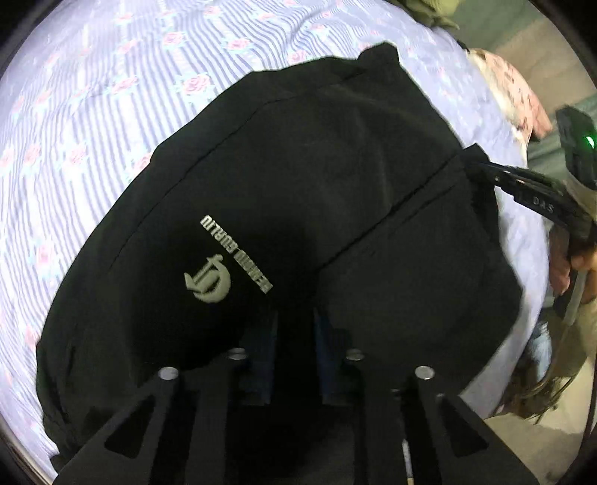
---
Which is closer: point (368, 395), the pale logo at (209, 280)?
point (368, 395)

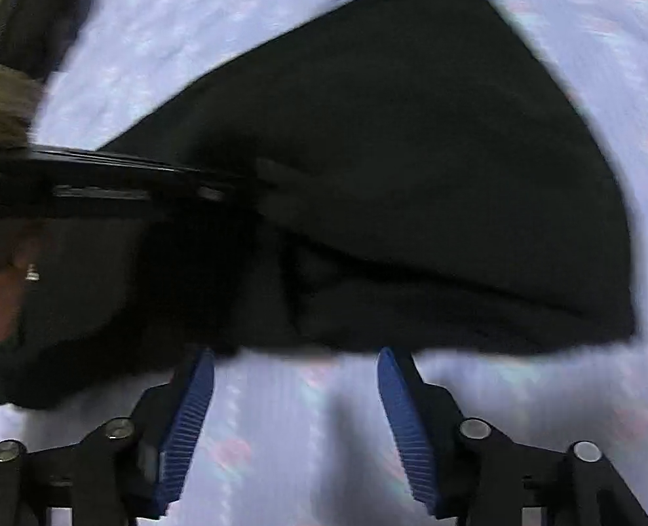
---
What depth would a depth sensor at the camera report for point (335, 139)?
approx. 20.6 cm

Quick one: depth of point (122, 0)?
approx. 55.6 cm

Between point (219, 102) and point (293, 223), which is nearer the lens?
point (293, 223)

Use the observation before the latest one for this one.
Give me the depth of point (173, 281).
approx. 10.4 cm

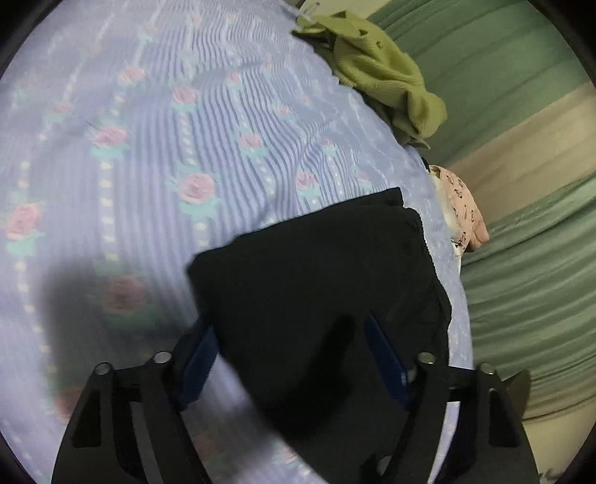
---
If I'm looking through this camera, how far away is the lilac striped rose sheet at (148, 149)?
approx. 10.5 cm

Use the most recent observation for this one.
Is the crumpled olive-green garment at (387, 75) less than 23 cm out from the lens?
no

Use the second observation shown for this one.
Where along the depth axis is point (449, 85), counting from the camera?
approx. 18.9 cm

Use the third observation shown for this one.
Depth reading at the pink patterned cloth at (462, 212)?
approx. 75.4 cm

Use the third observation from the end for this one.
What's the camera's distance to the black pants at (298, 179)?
approx. 12.7 cm

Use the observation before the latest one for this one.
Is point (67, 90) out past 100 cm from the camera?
no

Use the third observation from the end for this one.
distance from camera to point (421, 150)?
approx. 15.5 cm

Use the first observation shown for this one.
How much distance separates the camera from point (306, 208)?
approx. 12.6 cm

